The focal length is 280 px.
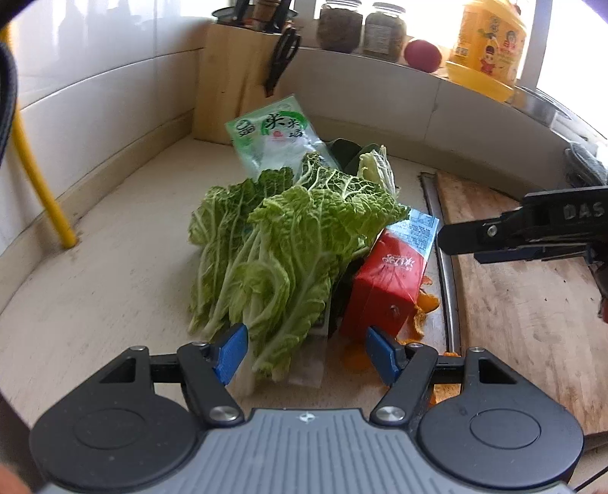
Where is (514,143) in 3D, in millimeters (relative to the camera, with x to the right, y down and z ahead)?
(413, -232, 406)

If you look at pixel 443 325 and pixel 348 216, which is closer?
pixel 348 216

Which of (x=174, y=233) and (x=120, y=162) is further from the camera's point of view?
(x=120, y=162)

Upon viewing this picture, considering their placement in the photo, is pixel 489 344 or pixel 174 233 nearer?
pixel 489 344

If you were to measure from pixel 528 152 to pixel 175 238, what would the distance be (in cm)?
63.5

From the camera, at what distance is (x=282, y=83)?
1.512 feet

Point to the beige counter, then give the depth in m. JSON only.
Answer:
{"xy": [95, 296], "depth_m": 0.220}

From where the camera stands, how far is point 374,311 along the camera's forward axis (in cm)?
18.8

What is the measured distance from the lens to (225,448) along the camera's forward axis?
0.157 ft

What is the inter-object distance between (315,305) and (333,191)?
0.08 m

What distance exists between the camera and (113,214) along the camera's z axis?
31.0 centimetres

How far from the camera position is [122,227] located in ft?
0.96

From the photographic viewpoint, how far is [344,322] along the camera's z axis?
21.0 centimetres

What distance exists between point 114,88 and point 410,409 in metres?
0.48

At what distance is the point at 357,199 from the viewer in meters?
0.18

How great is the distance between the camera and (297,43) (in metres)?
0.36

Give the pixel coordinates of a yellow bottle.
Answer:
(490, 42)

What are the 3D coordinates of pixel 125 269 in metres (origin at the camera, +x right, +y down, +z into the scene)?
(-0.183, 0.010, 0.248)

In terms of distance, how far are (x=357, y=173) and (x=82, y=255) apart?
0.31 meters
